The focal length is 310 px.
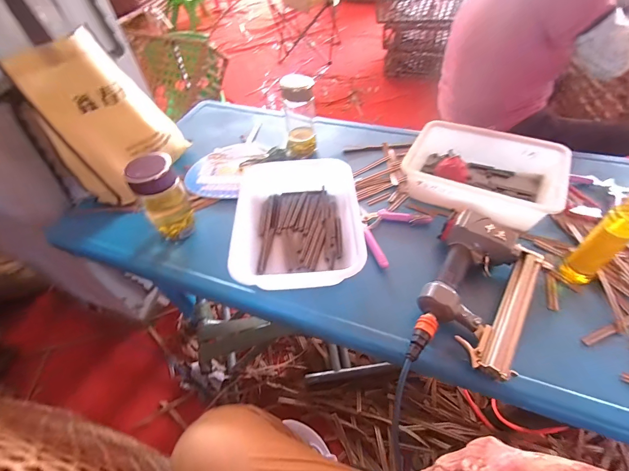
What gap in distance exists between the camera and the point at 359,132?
0.782 meters

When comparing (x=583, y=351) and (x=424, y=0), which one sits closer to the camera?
(x=583, y=351)

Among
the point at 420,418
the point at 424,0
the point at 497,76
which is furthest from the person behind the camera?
the point at 424,0

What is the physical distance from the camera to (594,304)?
18.06 inches

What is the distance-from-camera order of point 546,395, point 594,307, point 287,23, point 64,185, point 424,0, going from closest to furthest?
1. point 546,395
2. point 594,307
3. point 64,185
4. point 424,0
5. point 287,23

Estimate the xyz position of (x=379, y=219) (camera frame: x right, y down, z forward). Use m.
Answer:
(0.123, -0.030, 0.590)

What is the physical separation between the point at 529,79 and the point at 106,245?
1087mm

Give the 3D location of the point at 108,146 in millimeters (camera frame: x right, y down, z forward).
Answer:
(-392, -171, 592)

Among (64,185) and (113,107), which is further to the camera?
(64,185)

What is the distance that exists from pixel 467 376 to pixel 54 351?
1.116 metres

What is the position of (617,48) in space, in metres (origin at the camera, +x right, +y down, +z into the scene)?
(0.640, -0.395, 0.655)

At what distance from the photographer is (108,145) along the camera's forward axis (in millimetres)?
592

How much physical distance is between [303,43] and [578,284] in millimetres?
2377

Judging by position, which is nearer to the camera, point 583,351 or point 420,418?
point 583,351

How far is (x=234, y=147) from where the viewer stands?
0.774 m

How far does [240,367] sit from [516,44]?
108.2 centimetres

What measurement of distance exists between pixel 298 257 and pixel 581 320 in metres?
0.432

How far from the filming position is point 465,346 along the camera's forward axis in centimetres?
41.1

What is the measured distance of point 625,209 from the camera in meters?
0.404

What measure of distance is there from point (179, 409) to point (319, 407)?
0.365m

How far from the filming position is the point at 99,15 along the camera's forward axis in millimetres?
671

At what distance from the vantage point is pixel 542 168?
615 millimetres

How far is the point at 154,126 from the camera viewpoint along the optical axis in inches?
26.45
